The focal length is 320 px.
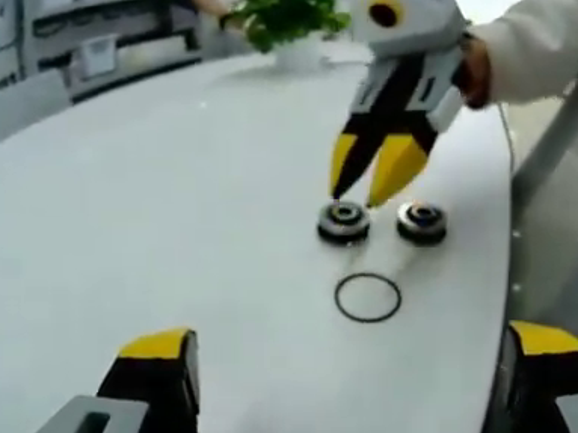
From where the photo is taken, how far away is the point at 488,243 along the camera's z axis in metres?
0.23

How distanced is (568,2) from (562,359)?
0.34 m

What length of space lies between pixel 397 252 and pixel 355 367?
0.10 metres

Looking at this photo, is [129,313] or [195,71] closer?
[129,313]

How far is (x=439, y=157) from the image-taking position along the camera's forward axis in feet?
1.21

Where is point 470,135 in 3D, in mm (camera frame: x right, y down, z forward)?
(278, -124, 429)

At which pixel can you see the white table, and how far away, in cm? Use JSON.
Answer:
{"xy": [160, 192], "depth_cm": 34.2}

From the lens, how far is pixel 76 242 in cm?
27.3

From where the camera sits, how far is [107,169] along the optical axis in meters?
0.41

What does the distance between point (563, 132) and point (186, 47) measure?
2.88 meters

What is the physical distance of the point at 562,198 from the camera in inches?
9.26

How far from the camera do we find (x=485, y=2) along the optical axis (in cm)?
322.7

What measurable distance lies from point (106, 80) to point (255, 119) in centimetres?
201.7

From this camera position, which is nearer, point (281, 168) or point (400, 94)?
point (400, 94)

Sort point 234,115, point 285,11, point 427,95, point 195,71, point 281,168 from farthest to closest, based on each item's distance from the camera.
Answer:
point 195,71, point 285,11, point 234,115, point 281,168, point 427,95

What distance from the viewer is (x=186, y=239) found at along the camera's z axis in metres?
0.27

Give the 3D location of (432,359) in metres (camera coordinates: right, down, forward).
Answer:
(0.078, 0.085, 0.159)

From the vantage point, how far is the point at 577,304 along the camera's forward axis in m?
0.15

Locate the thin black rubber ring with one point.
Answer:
(368, 296)
